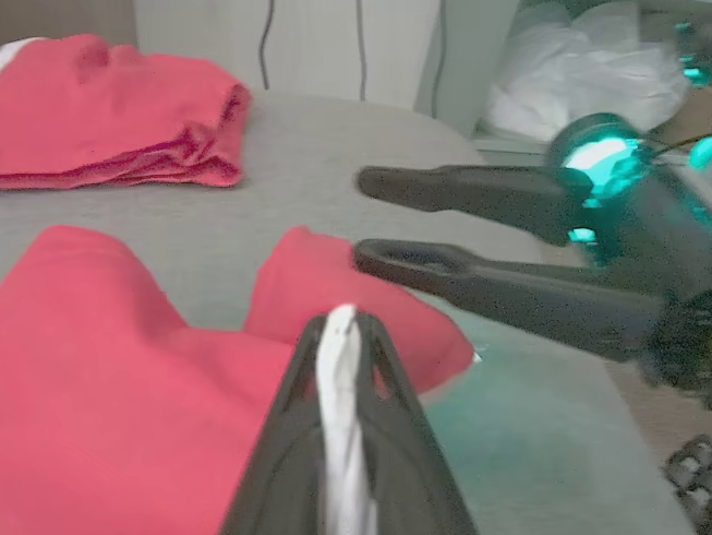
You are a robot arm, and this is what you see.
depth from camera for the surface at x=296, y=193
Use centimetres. About 35.0 centimetres
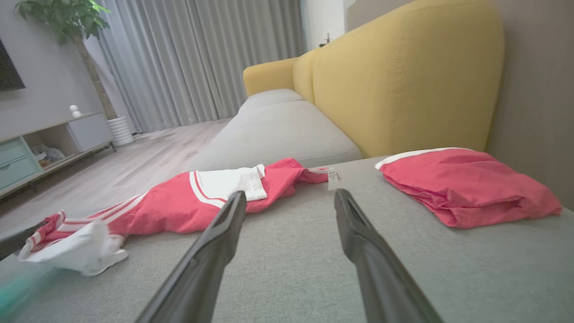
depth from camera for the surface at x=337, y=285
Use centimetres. About 20.5 centimetres
